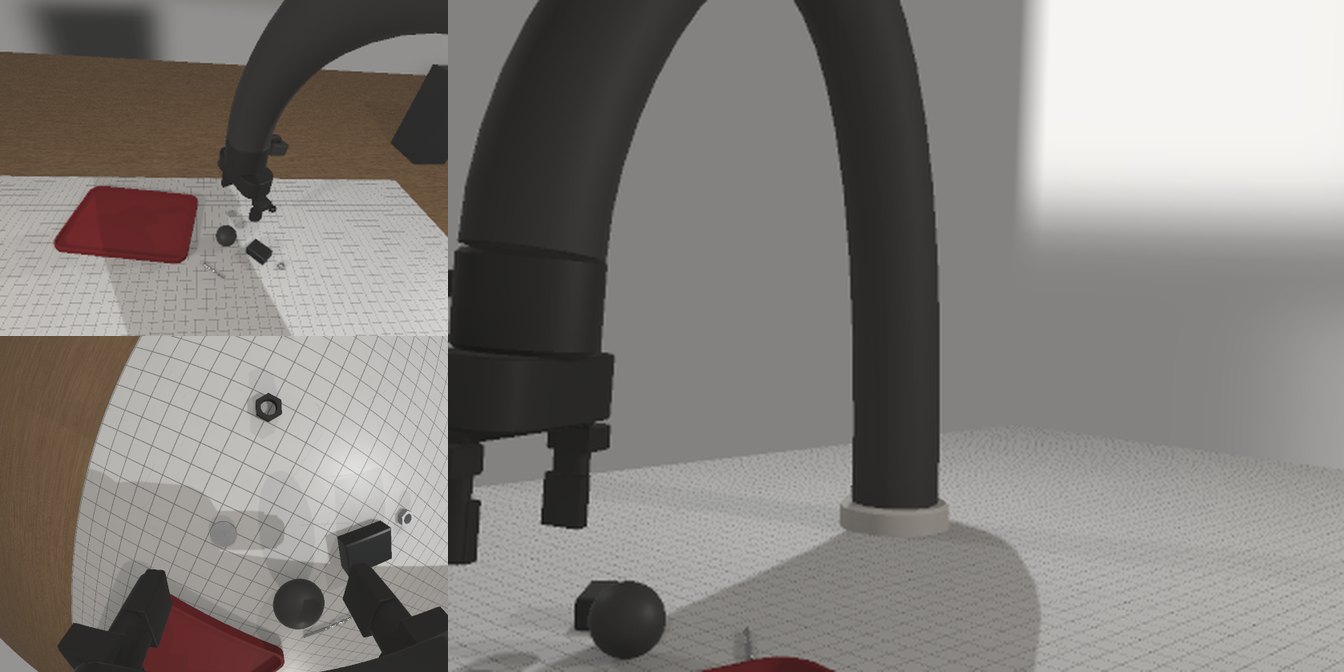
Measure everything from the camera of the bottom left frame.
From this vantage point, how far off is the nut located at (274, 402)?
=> approximately 5.2 inches
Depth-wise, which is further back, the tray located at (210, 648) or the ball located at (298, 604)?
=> the tray
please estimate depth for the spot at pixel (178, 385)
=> approximately 5.5 inches
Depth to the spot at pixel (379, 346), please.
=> approximately 4.5 inches
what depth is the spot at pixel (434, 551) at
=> approximately 6.0 inches
